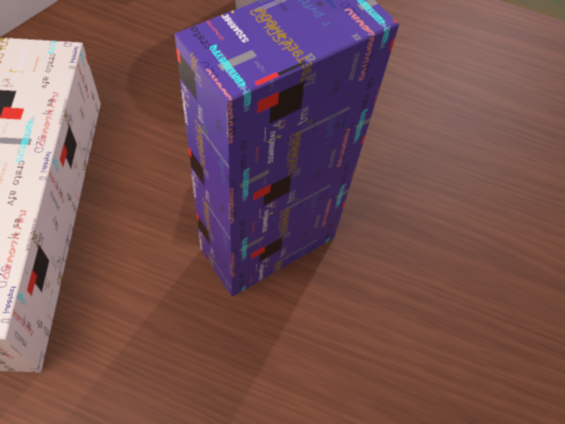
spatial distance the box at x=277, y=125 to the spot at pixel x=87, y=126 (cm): 22.5
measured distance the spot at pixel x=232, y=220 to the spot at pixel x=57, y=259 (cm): 14.3
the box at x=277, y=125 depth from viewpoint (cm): 25.7
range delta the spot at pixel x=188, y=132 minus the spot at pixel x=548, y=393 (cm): -8.2
